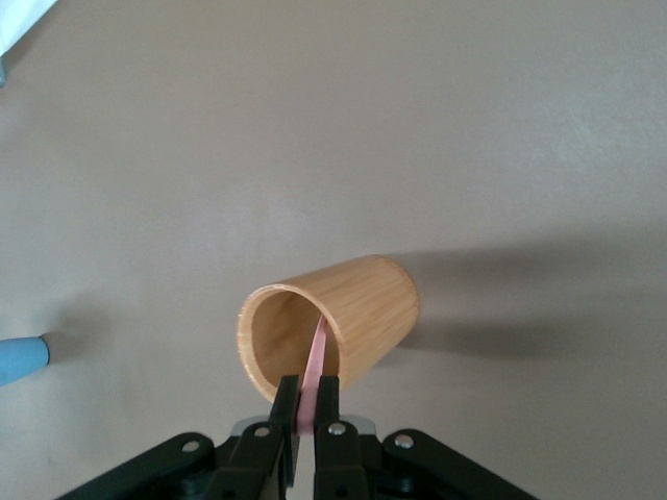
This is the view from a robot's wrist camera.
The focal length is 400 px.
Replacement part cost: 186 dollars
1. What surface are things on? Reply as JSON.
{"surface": "plain, smooth, light grey-beige"}
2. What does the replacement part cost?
186 dollars
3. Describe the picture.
A black gripper holds a thin pink item at the mouth of a hollow wooden cylinder lying on its side on a plain greyish surface, with parts of blue and pale objects at the left edge.
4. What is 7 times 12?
Seven times twelve is 84.
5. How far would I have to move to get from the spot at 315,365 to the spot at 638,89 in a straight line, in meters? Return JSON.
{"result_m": 0.253}
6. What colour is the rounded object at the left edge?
Light blue
